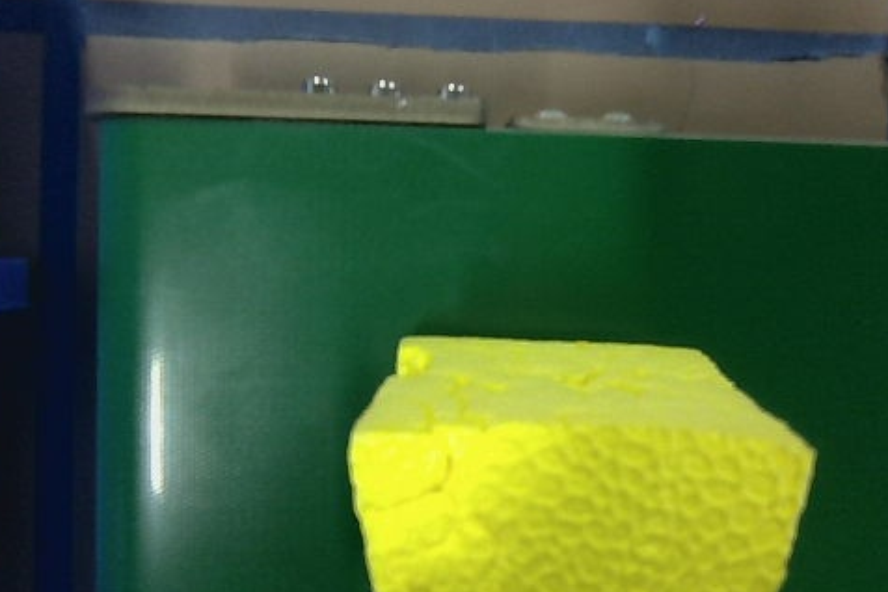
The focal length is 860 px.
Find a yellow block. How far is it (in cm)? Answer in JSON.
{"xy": [579, 509], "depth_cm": 11.3}
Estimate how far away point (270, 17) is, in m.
0.240
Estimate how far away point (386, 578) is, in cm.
11.4
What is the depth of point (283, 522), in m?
0.174
